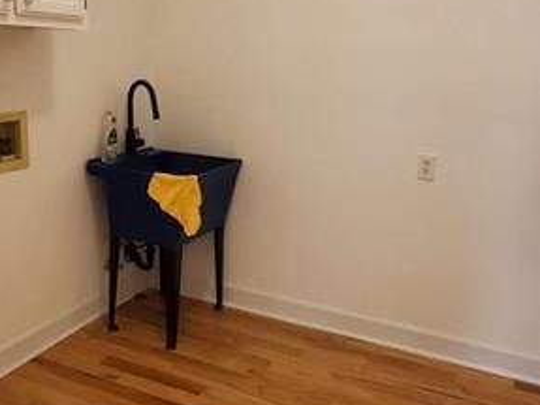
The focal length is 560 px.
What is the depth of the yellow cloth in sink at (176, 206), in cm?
228.7
